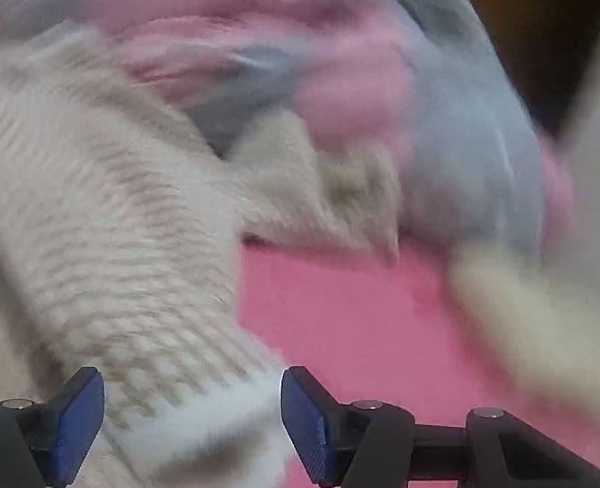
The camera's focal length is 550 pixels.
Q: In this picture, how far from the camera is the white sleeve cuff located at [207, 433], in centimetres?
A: 25.2 centimetres.
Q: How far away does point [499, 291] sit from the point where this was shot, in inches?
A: 24.6 inches.
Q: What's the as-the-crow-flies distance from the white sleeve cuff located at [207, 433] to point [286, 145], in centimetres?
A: 39.9 centimetres.
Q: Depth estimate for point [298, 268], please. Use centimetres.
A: 52.8 centimetres.
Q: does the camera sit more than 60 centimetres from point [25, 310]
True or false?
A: False.
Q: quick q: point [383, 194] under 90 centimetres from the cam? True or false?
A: True.
